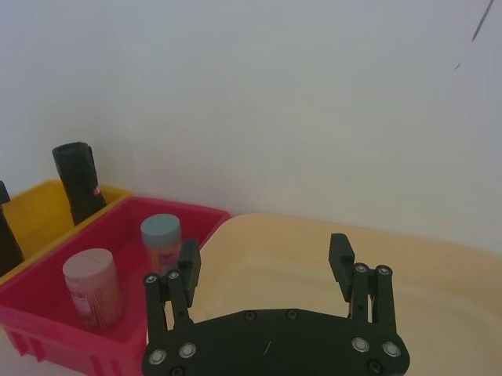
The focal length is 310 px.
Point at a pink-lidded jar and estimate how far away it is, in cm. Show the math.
Pixel: (89, 272)
Opposite edges: (83, 250), (106, 328)
Span in pixels = √((106 − 83)² + (328 − 250)²) = 81 px
Physical span ≈ 9.1 cm
Depth = focal length × physical span ÷ span in pixels = 310 × 9.1 ÷ 81 = 34.8 cm
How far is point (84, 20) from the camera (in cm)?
41.7
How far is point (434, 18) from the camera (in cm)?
28.5
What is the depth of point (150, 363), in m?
0.10
